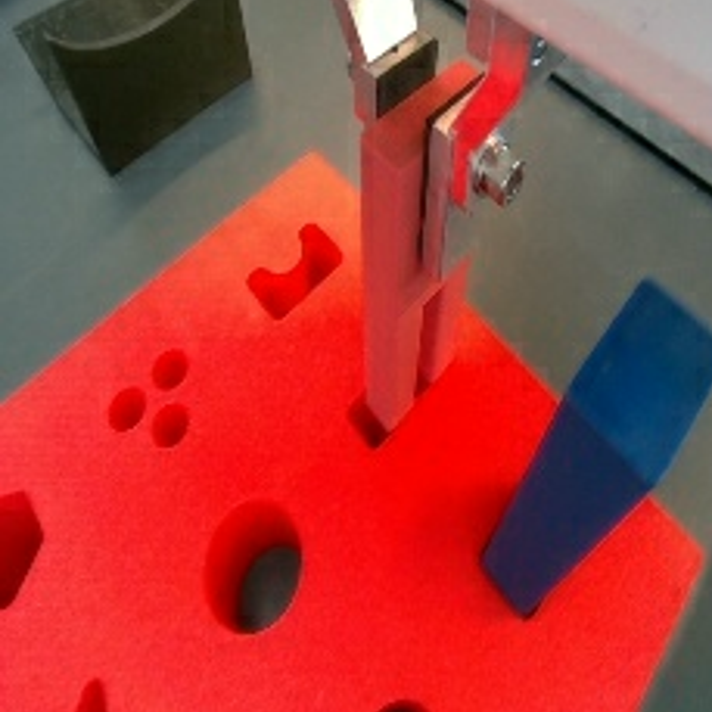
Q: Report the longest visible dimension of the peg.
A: 10.0 cm
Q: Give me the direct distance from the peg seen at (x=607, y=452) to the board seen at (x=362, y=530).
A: 10.9 cm
